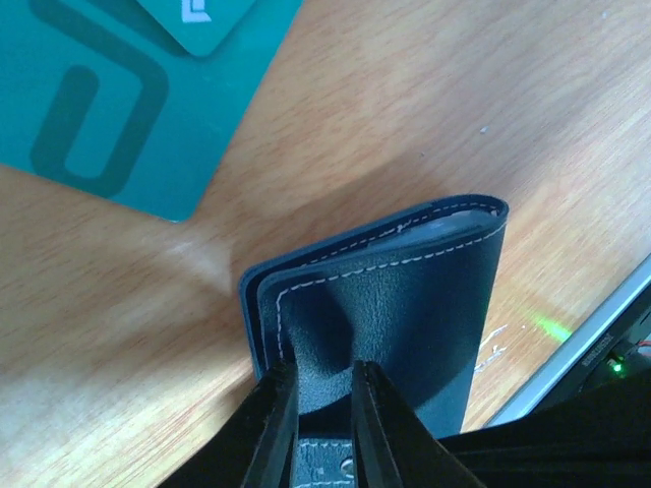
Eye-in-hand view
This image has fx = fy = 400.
From where this photo was taken, how far away is point column 400, row 147?
A: 100 mm
B: 167 mm
-> A
From where this photo was taken, how far away is point column 190, row 241?
A: 79 mm
B: 20 mm
C: 32 mm
D: 50 mm
-> A
From where this photo was taken, how far away is point column 220, row 409?
A: 57 mm
B: 104 mm
C: 191 mm
-> B
